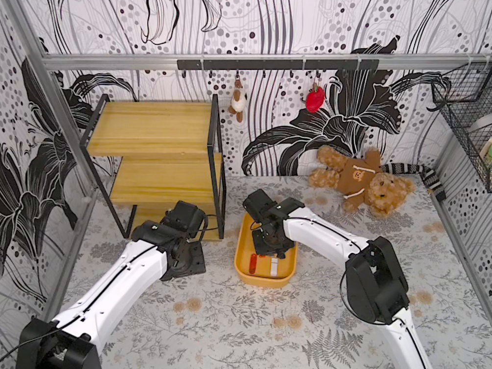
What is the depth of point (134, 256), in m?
0.55
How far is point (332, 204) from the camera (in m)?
1.17
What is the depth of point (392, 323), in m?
0.62
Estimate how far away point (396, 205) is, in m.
1.08
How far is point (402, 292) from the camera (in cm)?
63.0
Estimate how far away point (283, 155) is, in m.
1.22
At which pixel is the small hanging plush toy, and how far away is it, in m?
(237, 106), 0.960 m
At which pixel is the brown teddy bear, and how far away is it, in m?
(361, 180), 1.117 m
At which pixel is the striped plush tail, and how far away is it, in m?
(431, 178), 1.227 m
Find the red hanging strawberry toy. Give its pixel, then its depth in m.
(314, 99), 0.961 m
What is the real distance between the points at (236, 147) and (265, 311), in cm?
54.4
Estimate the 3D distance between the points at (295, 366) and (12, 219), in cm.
75.6
